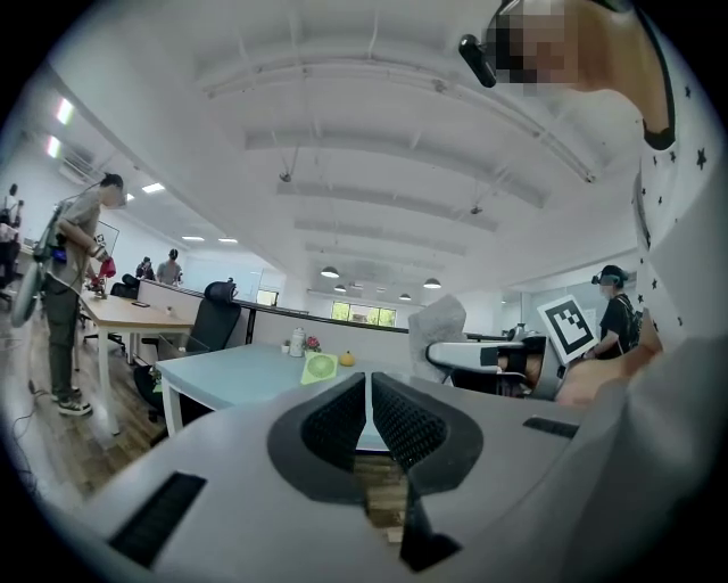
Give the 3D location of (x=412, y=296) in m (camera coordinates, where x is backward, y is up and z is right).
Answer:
(-6.414, -0.233, 1.836)

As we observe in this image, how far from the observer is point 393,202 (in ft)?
11.33

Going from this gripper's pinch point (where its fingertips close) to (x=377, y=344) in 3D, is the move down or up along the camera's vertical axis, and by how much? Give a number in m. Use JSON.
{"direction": "down", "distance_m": 0.329}

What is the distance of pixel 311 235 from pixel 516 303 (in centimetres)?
636.9

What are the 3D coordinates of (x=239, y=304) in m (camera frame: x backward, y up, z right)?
(-1.040, -0.098, -0.868)

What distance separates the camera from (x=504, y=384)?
0.14m

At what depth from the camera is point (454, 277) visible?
5328mm

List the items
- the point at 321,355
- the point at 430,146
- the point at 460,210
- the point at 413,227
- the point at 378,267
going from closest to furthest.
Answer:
the point at 321,355, the point at 430,146, the point at 460,210, the point at 413,227, the point at 378,267

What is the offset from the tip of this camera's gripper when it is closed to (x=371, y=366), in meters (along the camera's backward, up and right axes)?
(-0.946, -0.436, 0.038)

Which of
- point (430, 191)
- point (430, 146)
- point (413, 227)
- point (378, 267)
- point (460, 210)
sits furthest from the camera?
point (378, 267)

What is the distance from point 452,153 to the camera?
79.69 inches

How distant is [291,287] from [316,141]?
4.46 meters

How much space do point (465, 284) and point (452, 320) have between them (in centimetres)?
543.3

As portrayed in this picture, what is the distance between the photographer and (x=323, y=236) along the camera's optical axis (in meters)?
5.02

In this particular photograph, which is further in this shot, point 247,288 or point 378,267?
point 378,267

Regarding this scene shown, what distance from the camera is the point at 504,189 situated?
84.44 inches

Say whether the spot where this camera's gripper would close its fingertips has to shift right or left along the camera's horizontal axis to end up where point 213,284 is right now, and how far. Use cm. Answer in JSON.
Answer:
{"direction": "left", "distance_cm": 117.2}

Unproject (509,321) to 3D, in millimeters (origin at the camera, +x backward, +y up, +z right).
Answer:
(-3905, -866, 4019)

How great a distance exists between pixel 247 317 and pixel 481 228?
472.2cm

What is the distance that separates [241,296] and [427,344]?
5.91m

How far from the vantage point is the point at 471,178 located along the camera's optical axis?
7.285 feet

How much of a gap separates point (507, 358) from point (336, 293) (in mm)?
6382

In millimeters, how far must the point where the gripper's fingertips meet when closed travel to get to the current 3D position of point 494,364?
121

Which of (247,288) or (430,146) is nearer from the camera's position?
(430,146)

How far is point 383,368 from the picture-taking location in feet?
3.40

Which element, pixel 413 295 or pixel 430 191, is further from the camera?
pixel 413 295

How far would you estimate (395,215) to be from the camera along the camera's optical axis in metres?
3.96
